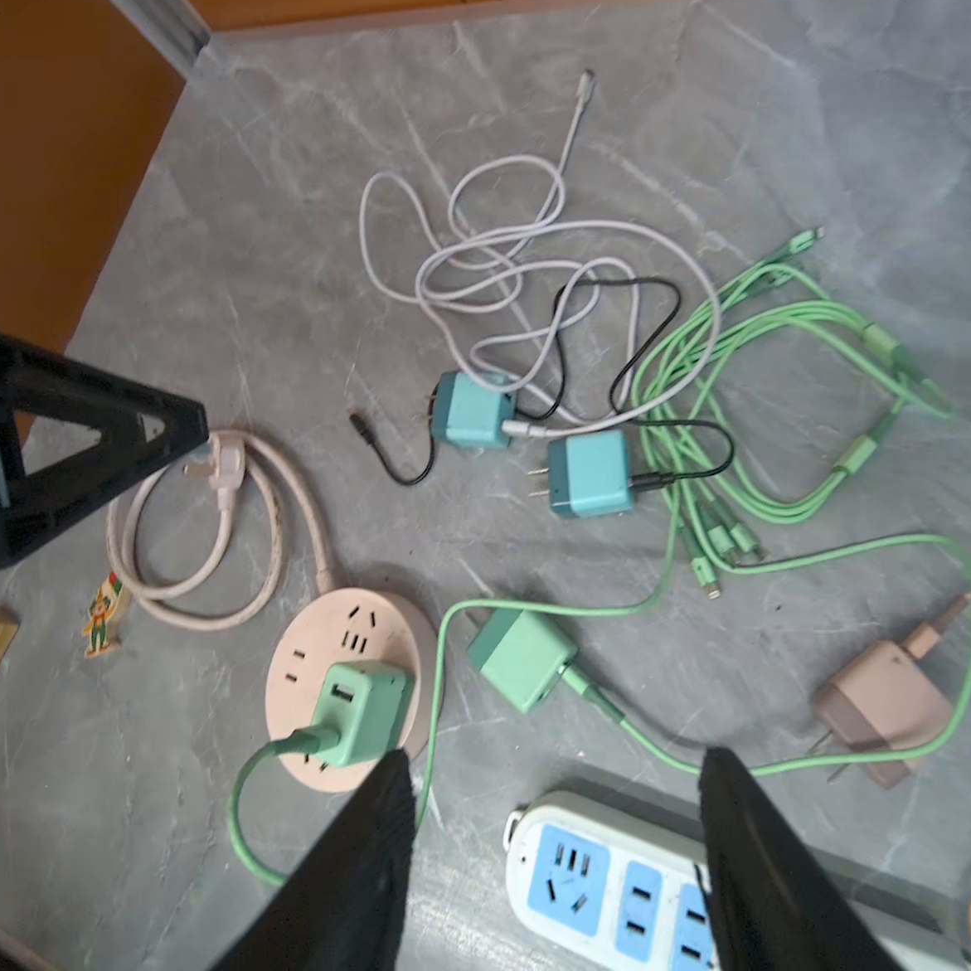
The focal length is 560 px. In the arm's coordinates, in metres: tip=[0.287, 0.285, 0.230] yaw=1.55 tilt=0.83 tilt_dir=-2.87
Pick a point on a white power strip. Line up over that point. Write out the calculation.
White power strip: pixel (606, 881)
Going straight down, the gripper lands at: (673, 692)
Offset right in the picture ≈ -0.032 m
Offset up in the picture ≈ -0.073 m
Picture right, in the arm's axes = (cos(yaw), sin(yaw)) = (cos(1.55), sin(1.55)) = (0.021, 1.000)
Picture up, in the arm's axes = (-sin(yaw), cos(yaw)) = (-1.000, 0.021)
Move = offset right × picture right + offset up × picture up = -0.032 × (0.021, 1.000) + (-0.073) × (-1.000, 0.021) = (0.072, -0.034) m
Goal = tip + move = (0.287, 0.285) + (0.072, -0.034) = (0.359, 0.251) m
Length of the move = √(0.072² + (-0.034)²) = 0.080 m
Lined up already (within 0.02 m)? 0.080 ≥ 0.02, so no
